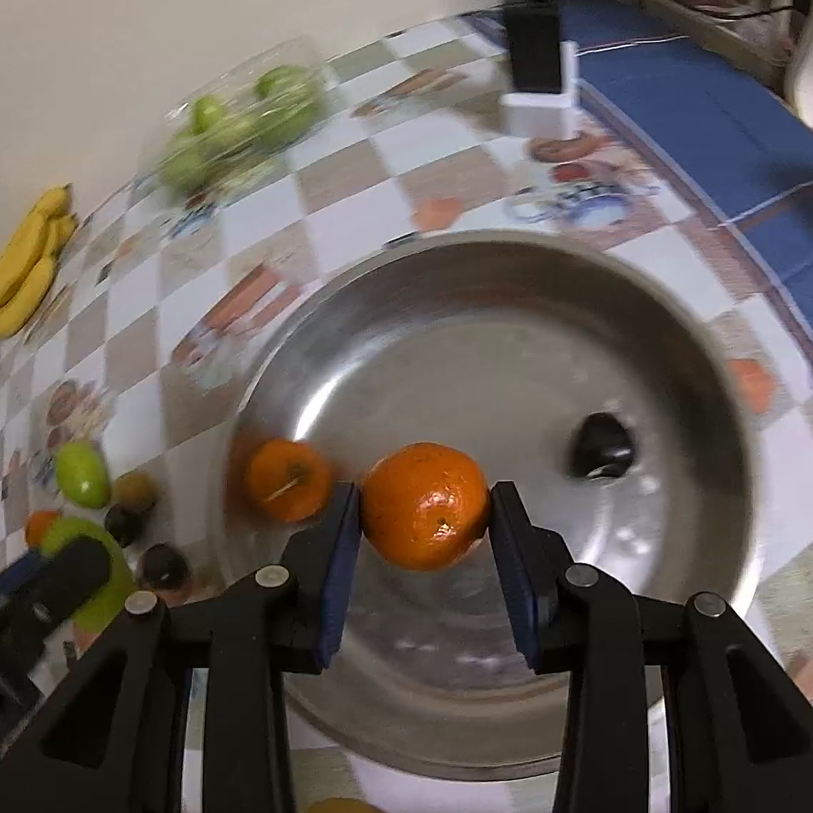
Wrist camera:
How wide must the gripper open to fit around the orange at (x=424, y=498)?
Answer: I'd say 0.033 m.
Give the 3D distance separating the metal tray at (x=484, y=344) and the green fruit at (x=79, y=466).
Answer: The distance is about 0.260 m.
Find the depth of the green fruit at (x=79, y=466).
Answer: Depth: 0.214 m.
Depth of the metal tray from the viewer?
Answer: 0.207 m, roughly.
